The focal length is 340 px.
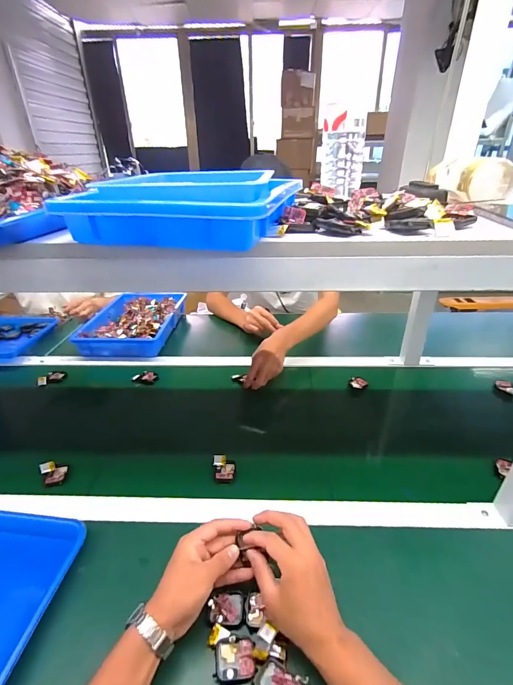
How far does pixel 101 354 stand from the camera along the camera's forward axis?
912mm

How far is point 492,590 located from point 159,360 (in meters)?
0.75

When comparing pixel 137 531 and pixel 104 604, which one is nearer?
pixel 104 604

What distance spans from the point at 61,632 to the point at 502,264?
693 mm

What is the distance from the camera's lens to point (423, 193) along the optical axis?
0.57 meters

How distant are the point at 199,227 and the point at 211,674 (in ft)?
1.54

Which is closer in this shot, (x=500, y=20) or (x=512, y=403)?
(x=500, y=20)

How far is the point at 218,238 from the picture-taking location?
0.32 meters

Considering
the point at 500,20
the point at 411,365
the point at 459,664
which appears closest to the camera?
the point at 459,664

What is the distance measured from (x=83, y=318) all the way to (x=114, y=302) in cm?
11.2

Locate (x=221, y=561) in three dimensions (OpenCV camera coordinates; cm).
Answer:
(-4.2, 26.3, 40.8)

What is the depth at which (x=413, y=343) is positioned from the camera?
844 mm

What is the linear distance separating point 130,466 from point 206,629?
0.42 meters

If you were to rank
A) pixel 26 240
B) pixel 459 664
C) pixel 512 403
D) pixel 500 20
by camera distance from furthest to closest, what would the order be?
pixel 512 403 → pixel 500 20 → pixel 459 664 → pixel 26 240

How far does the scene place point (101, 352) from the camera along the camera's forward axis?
913mm

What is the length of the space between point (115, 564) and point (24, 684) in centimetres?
13.5

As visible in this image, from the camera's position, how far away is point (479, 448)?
0.81m

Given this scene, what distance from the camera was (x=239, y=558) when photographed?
421mm

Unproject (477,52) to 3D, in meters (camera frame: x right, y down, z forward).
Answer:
(0.382, -0.501, 0.585)

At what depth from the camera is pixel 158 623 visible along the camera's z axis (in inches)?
13.94

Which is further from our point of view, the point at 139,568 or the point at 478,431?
the point at 478,431

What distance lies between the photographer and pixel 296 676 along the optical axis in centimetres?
35.9

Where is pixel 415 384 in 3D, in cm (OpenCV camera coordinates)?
(42.8, 11.3, 90.7)
